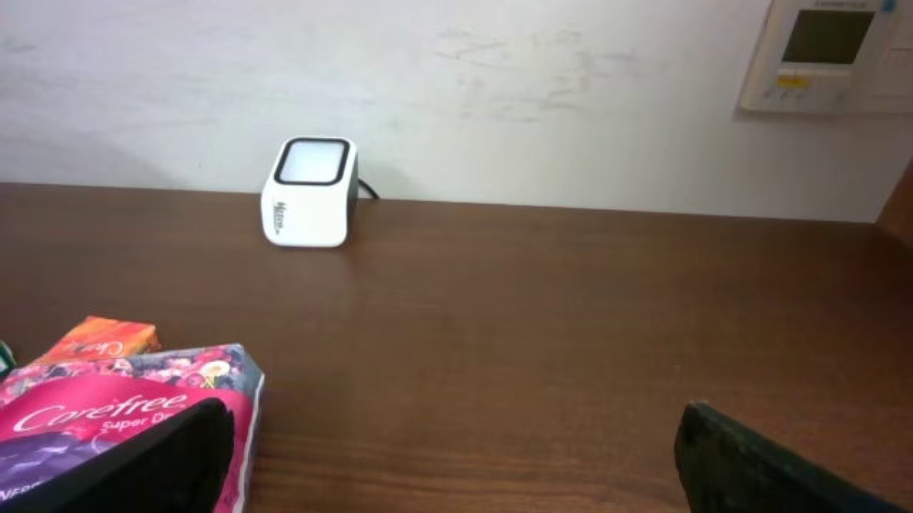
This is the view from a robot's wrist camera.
**Determine if the white scanner is positioned left of the end effector. (yes/no)**
yes

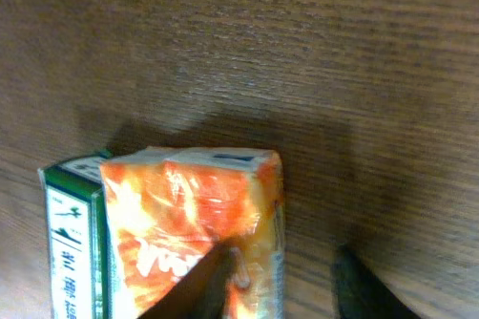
**Determine if the small green carton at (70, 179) is positioned left of the end effector. (yes/no)**
yes

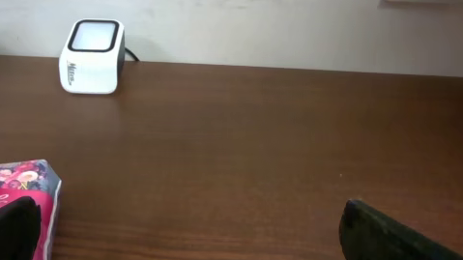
**Determine if the white scanner is positioned left of the end effector. (yes/no)**
yes

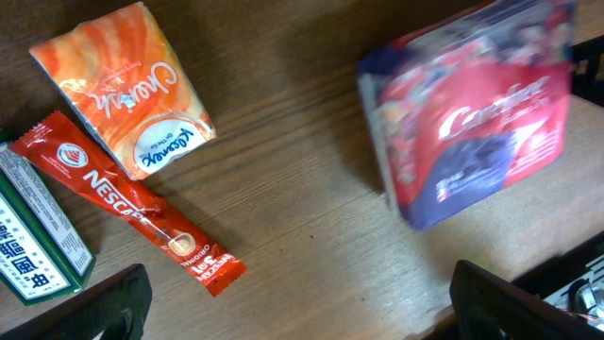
**Determine if the small green carton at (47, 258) is positioned left of the end effector. (yes/no)**
yes

